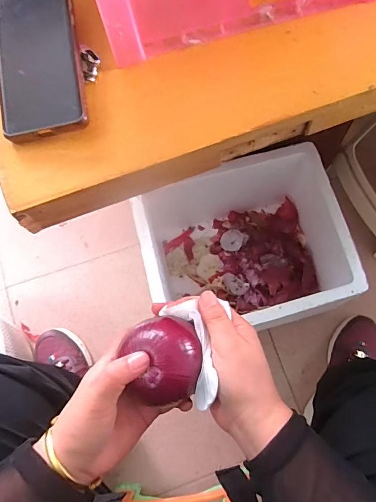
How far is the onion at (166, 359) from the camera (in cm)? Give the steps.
Edges: (159, 316), (159, 407)
Actual size ≈ 7.8 cm
Apparent size = 407 - 316 = 91 px
Focal length ≈ 360 px
Distance from the camera = focal length × actual size / apparent size = 360 × 7.8 / 91 = 30.9 cm
